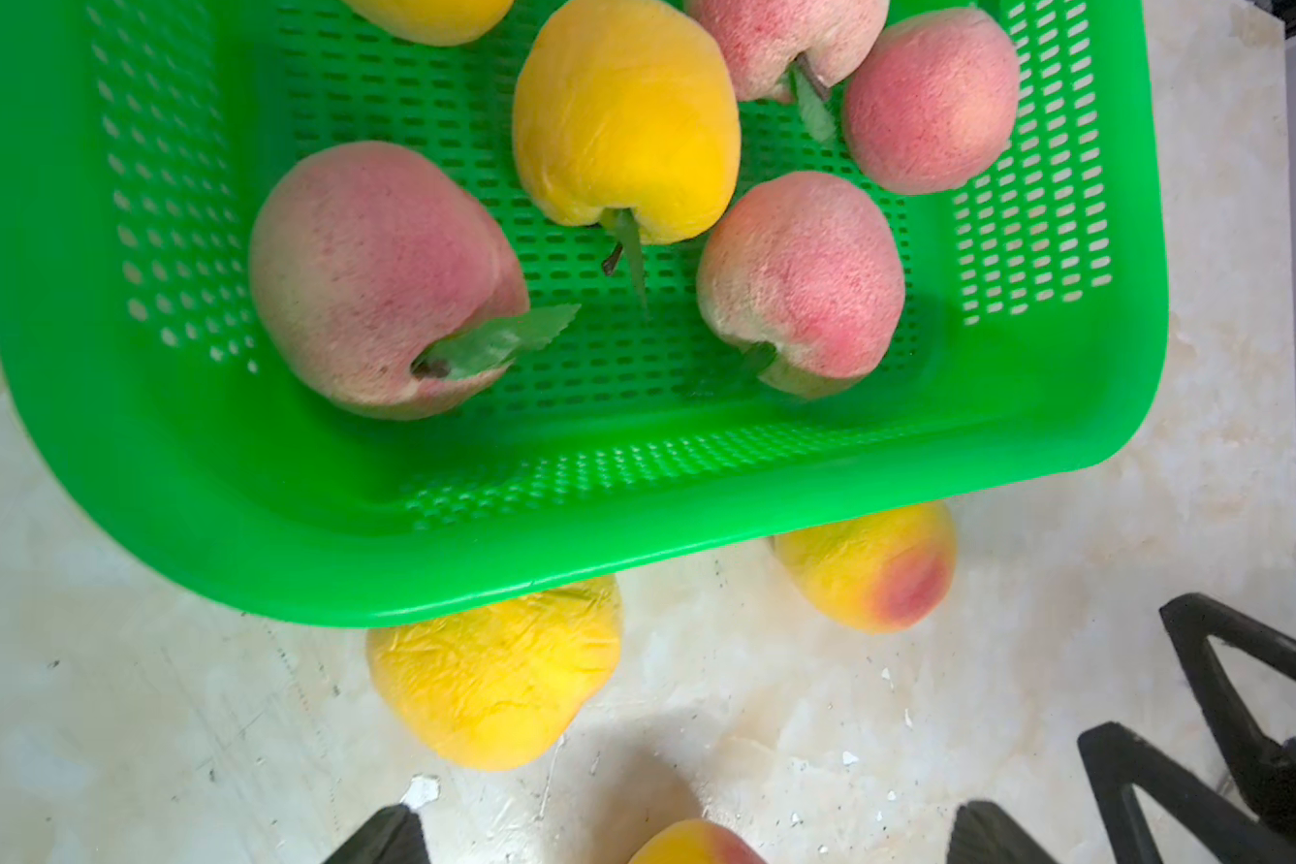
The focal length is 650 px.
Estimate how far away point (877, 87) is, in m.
0.275
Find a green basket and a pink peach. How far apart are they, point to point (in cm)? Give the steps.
Green basket: at (159, 52), depth ≈ 16.1 cm
Pink peach: at (385, 263), depth ≈ 16.3 cm
Difference across the image ≈ 7.3 cm
Depth difference = 16.3 - 16.1 = 0.2 cm
Distance = √(difference across the image² + depth difference²) = √(7.3² + 0.2²) = 7.3 cm
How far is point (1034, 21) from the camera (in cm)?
29.4
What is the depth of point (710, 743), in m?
0.289
